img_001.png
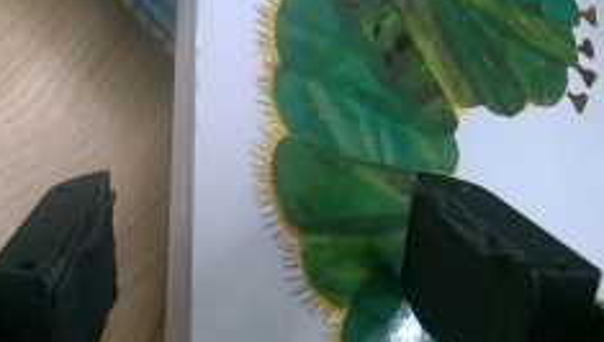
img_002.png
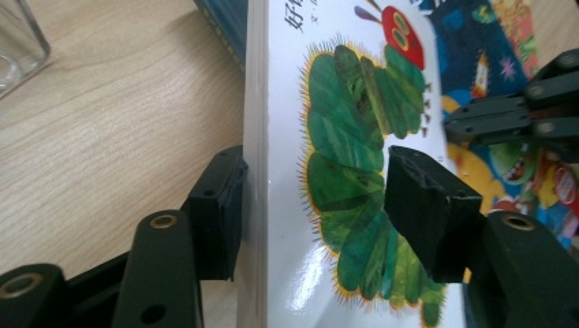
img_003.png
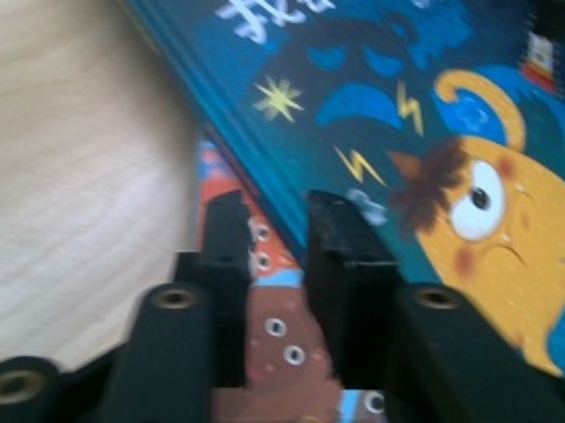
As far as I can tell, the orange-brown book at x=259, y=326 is 13.5 cm from the camera.
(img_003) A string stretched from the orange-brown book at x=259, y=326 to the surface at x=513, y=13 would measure 19.1 cm.
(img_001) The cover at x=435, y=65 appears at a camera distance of 11.9 cm.
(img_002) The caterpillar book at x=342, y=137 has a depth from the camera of 11.4 cm.
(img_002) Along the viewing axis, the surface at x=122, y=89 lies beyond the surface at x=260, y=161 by 4.5 cm.
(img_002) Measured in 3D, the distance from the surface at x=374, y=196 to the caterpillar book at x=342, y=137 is 2.9 cm.
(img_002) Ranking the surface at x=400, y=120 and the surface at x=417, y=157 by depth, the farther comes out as the surface at x=400, y=120.
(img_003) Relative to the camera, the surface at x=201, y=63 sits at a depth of 15.0 cm.
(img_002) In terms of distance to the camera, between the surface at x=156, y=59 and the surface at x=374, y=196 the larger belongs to the surface at x=156, y=59.
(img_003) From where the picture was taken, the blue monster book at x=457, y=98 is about 18.9 cm away.
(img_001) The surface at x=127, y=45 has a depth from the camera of 14.5 cm.
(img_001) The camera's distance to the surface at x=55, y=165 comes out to 12.6 cm.
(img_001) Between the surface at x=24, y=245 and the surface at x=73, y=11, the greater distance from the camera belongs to the surface at x=73, y=11.
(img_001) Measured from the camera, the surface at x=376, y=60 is 11.0 cm away.
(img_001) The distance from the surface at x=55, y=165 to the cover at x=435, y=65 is 8.7 cm.
